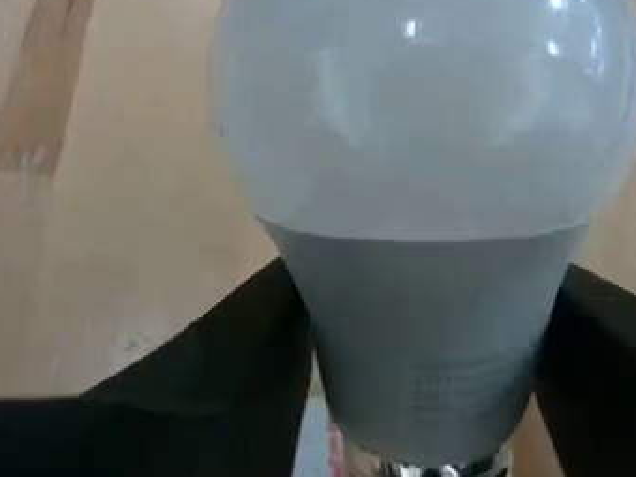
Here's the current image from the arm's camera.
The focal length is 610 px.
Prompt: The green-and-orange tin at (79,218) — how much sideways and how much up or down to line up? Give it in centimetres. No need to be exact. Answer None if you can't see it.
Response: None

Prompt: Looking at this frame, how far are the fingertips from the lightbulb at (424,119)? Give it in centimetres. No need to be exact. Answer None if you can't see it.
Response: 5 cm.

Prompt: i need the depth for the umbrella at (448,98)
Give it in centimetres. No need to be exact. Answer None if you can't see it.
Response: None

